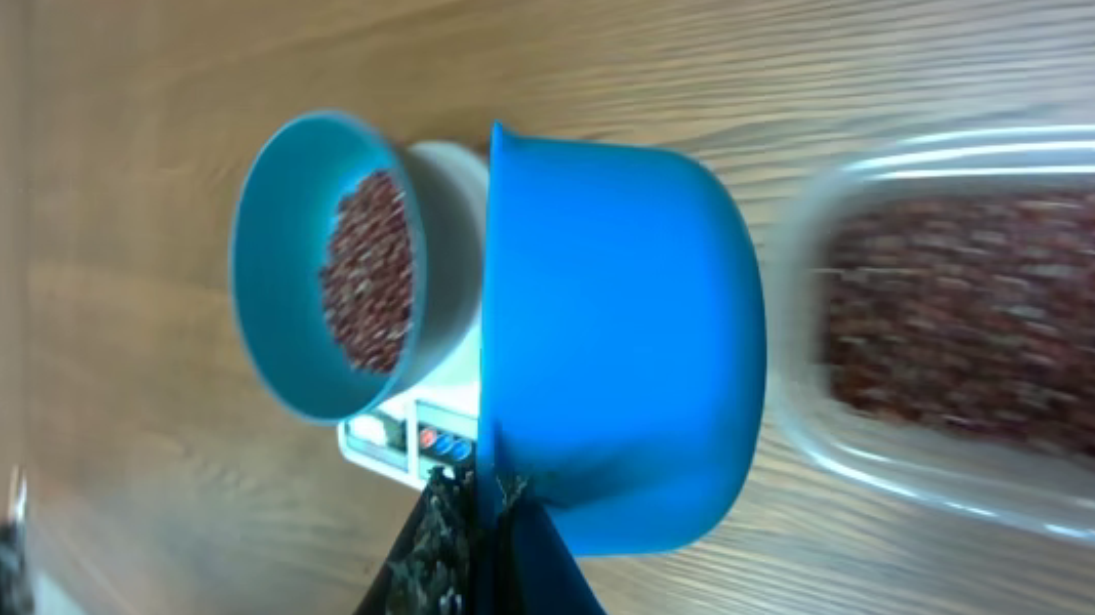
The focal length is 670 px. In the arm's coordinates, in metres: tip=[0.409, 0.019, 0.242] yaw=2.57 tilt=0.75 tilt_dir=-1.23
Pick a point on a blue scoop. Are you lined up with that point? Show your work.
Blue scoop: at (622, 359)
Spot straight below the gripper: (818, 360)
Error right in the picture: about 0.011 m (as if seen from straight overhead; perspective puts the point's pixel left of the landing spot)
Error up in the picture: about 0.021 m
Picture right, in the arm's axes = (cos(yaw), sin(yaw)) = (cos(2.57), sin(2.57)) = (-0.841, 0.541)
Picture up, in the arm's axes = (-sin(yaw), cos(yaw)) = (-0.541, -0.841)
Move = error right * picture right + error up * picture up = 0.011 * (-0.841, 0.541) + 0.021 * (-0.541, -0.841) = (-0.021, -0.012) m
Goal = tip + move = (0.409, 0.019) + (-0.021, -0.012) = (0.388, 0.007) m
Length of the move = sqrt((-0.021)^2 + (-0.012)^2) = 0.024 m
Lined up (within 0.02 m)? 0.024 >= 0.02, so no
